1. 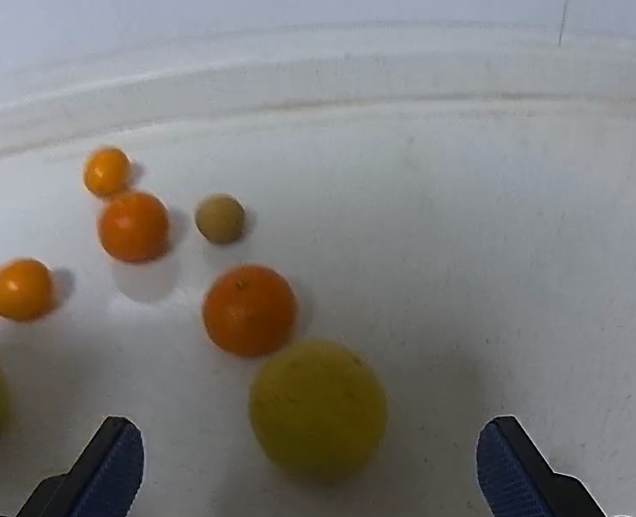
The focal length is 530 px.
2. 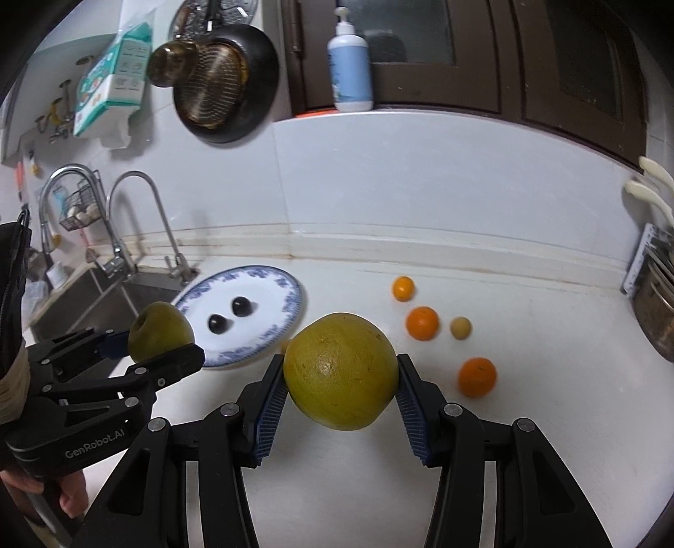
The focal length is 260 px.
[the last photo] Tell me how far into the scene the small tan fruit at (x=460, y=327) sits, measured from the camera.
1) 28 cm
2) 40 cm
1) 28 cm
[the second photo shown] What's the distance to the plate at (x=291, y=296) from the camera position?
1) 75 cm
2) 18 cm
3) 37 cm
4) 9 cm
3) 37 cm
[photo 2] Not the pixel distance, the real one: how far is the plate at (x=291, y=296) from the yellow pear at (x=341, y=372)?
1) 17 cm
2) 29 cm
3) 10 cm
2) 29 cm
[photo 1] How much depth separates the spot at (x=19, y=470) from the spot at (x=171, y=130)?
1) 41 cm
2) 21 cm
2) 21 cm
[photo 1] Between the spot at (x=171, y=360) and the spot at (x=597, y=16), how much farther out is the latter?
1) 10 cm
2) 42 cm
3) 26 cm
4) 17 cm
4) 17 cm
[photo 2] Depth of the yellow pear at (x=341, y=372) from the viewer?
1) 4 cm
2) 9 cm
2) 9 cm
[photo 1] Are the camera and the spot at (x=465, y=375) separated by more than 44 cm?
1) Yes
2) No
2) No
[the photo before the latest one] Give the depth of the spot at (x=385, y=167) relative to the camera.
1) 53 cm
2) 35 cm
2) 35 cm
